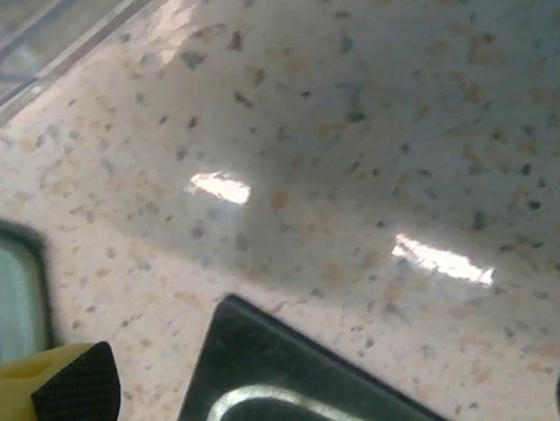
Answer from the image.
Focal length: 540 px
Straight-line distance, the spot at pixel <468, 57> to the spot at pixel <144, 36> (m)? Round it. 0.06
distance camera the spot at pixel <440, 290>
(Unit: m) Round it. 0.09
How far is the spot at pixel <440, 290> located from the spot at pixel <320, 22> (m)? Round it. 0.05
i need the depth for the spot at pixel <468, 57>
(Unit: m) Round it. 0.08
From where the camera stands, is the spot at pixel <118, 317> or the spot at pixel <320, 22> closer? spot at pixel <320, 22>
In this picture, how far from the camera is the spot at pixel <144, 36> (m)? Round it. 0.10
